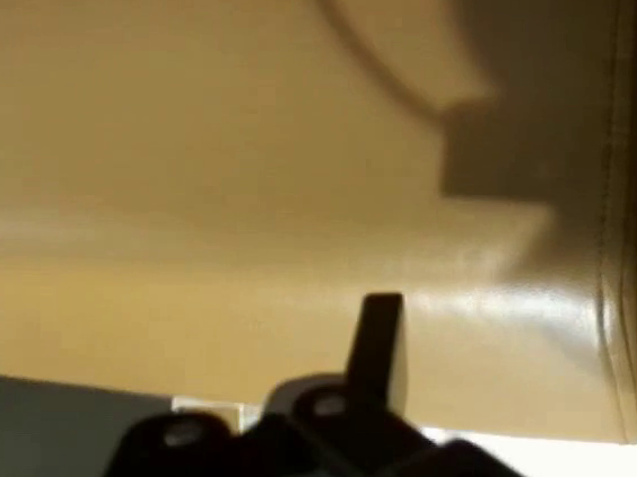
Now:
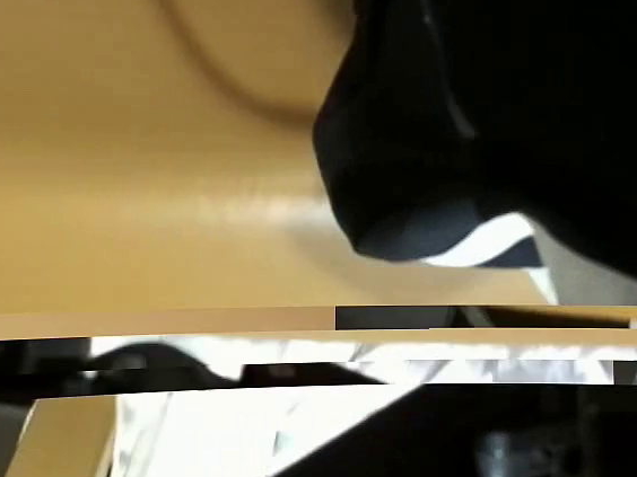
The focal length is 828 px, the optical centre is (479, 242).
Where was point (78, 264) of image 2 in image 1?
[121, 342]
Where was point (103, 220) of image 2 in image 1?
[126, 305]
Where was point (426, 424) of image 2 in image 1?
on the gripper
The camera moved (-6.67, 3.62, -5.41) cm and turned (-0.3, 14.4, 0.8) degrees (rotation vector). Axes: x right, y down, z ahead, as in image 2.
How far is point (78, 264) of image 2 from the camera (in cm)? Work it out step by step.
In image 1: (121, 342)
Lens distortion: small
Corrected for the turn = (121, 342) rotated by (0.3, -14.4, -0.8) degrees = (-161, 361)
Parallax in x = -161 - 78 = -239 px
Pixels from centre = -161 - 479 = -640 px
Depth = (focal length · move right - pixels from centre · move ahead) / parallax = (828 · (-6.67) - (-640) · (-5.41)) / (-239) = (-5522.76 - 3462.4) / (-239) = -8985.16 / (-239) = 37.6 cm
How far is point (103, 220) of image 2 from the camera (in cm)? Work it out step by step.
In image 1: (126, 305)
Lens distortion: small
Corrected for the turn = (126, 305) rotated by (0.3, -14.4, -0.8) degrees = (-155, 318)
Parallax in x = -155 - 103 = -258 px
Pixels from centre = -155 - 479 = -634 px
Depth = (focal length · move right - pixels from centre · move ahead) / parallax = (828 · (-6.67) - (-634) · (-5.41)) / (-258) = (-5522.76 - 3429.94) / (-258) = -8952.7 / (-258) = 34.7 cm
